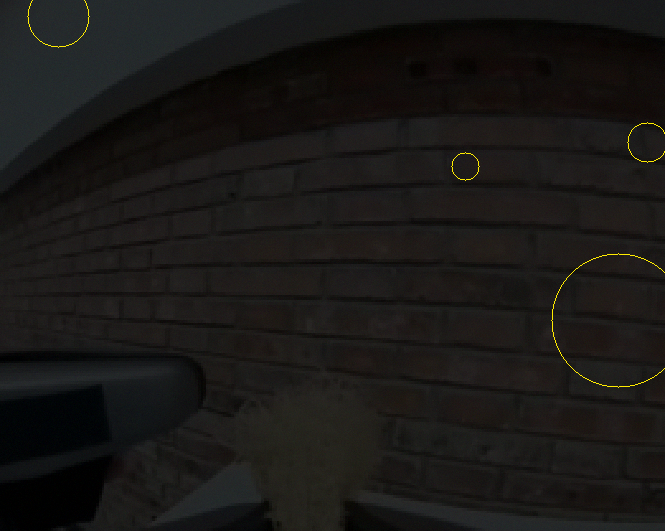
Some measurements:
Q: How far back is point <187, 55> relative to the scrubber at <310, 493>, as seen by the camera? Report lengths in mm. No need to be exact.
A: 461mm
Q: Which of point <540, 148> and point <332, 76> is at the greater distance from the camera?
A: point <332, 76>
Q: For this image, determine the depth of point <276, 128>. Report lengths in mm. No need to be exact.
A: 597mm
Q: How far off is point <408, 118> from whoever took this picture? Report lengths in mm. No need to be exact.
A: 515mm
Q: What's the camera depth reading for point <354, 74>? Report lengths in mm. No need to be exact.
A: 554mm
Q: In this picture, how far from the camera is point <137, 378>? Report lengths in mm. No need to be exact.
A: 92mm
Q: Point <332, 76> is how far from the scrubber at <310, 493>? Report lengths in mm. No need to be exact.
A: 634mm
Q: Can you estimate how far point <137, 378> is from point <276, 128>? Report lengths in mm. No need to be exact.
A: 583mm
